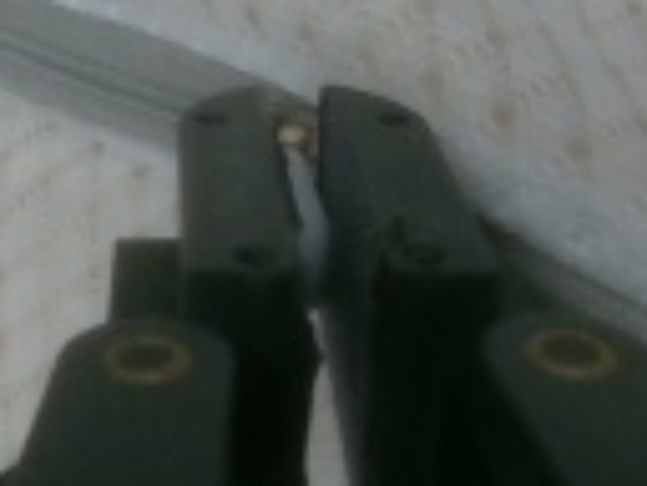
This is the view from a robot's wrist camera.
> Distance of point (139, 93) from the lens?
It's 15.5 cm away.
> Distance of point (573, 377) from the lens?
It's 7.3 cm away.
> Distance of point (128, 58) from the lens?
It's 15.7 cm away.
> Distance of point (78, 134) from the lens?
It's 15.7 cm away.
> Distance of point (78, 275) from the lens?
It's 15.0 cm away.
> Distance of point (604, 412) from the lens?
It's 6.9 cm away.
